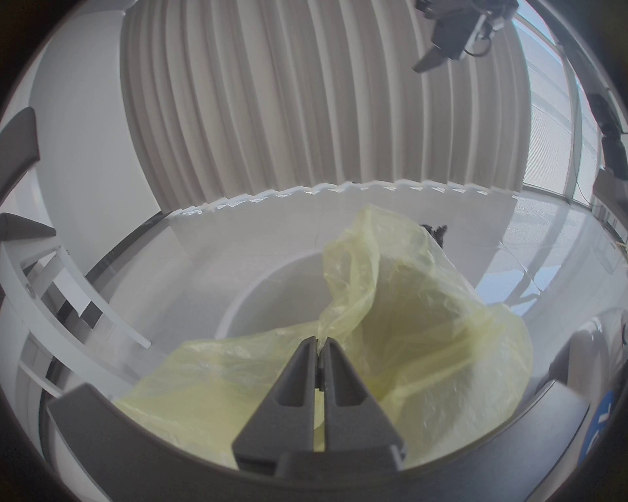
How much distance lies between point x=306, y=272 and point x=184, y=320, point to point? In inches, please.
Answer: 19.6 in.
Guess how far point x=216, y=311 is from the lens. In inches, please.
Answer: 18.0 in.
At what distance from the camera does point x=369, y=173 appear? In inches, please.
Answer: 42.1 in.
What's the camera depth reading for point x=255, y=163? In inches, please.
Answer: 44.7 in.
